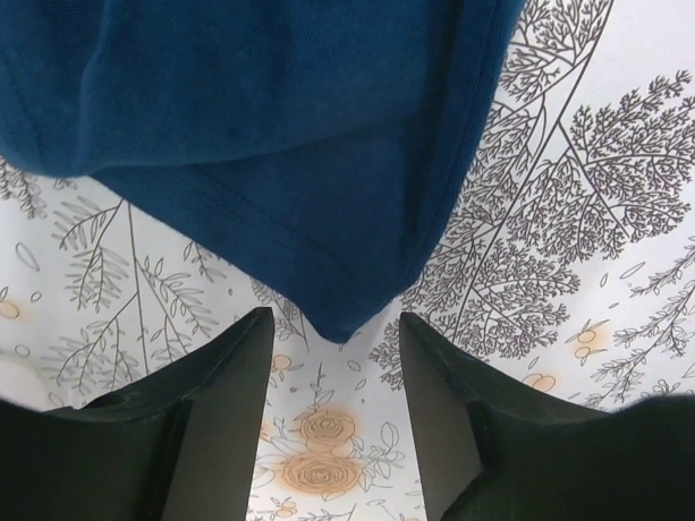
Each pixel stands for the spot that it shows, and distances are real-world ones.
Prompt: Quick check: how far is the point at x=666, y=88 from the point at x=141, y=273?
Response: 0.171m

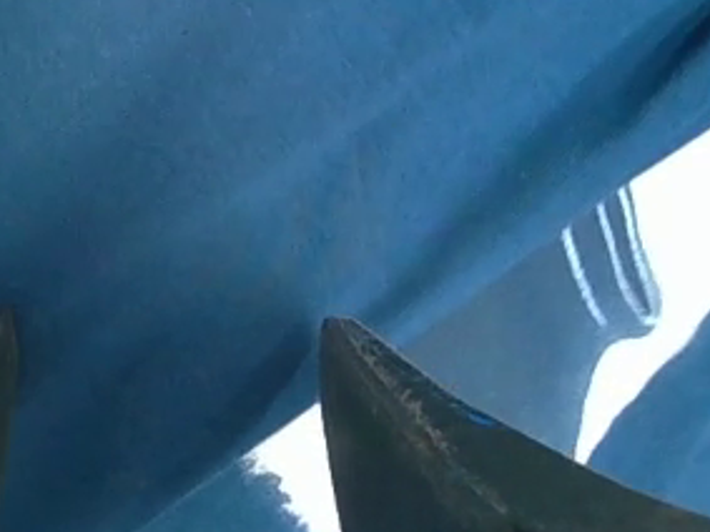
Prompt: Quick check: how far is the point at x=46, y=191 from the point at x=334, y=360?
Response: 0.046m

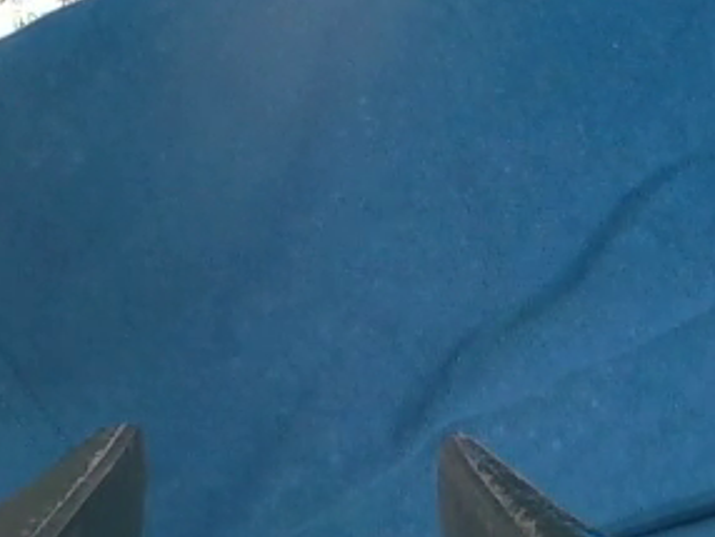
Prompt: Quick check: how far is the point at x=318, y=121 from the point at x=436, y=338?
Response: 0.056m

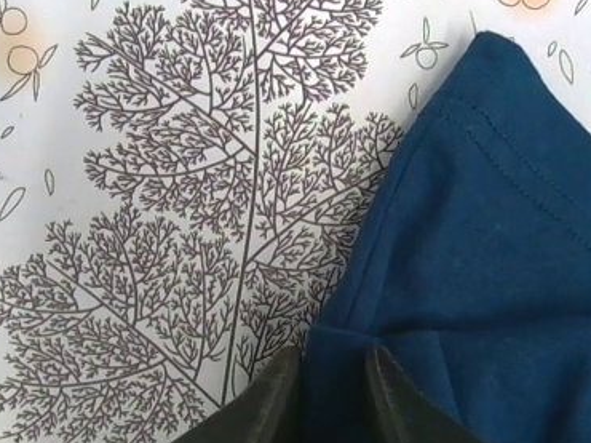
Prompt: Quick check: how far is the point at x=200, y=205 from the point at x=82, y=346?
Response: 0.043m

